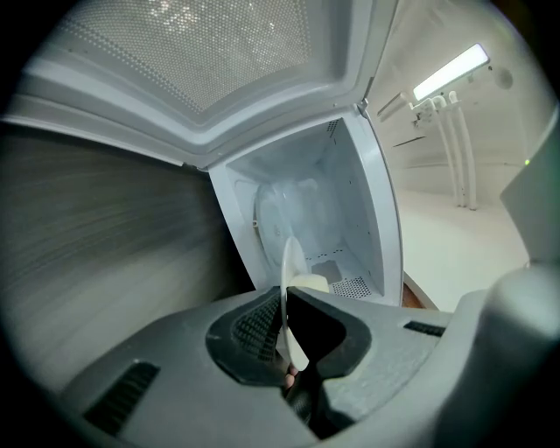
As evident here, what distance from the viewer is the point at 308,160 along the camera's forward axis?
32.8 cm

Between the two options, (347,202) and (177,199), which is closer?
(177,199)

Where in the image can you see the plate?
[292, 261]

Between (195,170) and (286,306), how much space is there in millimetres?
221

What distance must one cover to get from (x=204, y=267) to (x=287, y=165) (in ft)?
0.956

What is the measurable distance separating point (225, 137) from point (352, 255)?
395mm

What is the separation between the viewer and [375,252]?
0.596ft

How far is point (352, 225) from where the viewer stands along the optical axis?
0.311 m

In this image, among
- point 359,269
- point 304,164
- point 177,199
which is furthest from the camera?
point 304,164

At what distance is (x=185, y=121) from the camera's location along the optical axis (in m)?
0.095

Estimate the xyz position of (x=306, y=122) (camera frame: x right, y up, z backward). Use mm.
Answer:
(33, 127, -143)

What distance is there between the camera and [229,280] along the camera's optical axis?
18.4 centimetres

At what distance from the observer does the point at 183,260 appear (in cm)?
12.5

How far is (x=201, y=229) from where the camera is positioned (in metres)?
0.164

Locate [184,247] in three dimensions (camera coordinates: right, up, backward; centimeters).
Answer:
(-11.1, -2.9, -13.1)

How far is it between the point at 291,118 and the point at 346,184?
19.3 cm

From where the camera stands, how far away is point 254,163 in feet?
0.733

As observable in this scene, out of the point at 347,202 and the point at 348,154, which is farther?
the point at 347,202
